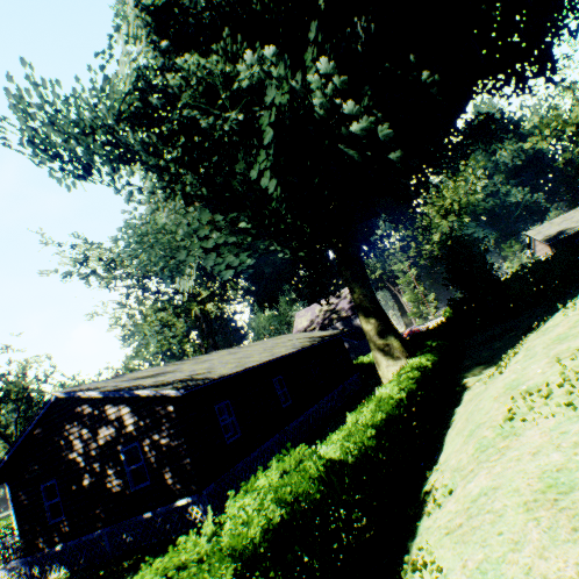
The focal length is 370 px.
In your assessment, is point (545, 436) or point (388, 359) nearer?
point (545, 436)

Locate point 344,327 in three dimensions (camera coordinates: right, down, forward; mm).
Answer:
(7890, 5057, 52139)

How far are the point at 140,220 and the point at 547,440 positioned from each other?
68.4 ft

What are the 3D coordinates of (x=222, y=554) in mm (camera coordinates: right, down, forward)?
(-752, 3057, 4716)

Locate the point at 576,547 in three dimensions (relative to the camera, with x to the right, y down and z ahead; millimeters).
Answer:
(2856, 2539, 3702)

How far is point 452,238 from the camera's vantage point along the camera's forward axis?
30772 mm

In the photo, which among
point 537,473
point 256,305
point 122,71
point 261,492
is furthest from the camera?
point 256,305

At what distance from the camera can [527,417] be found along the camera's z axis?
640 centimetres

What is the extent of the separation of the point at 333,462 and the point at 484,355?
1456cm

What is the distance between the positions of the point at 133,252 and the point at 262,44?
11973 mm

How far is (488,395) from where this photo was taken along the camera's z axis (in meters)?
8.71

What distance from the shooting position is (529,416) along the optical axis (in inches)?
251

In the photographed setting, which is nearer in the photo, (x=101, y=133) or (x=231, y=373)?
(x=101, y=133)

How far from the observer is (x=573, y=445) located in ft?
16.2

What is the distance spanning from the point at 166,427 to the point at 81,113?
36.7ft

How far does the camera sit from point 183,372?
1783cm

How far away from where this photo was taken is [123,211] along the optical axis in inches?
876

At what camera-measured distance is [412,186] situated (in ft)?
52.6

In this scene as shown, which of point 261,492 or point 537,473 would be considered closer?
point 537,473

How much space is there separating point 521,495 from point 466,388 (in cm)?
1068

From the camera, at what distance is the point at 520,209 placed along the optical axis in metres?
72.9

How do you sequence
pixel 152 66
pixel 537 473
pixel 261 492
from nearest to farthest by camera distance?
pixel 537 473 → pixel 261 492 → pixel 152 66

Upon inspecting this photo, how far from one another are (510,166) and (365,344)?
54446mm
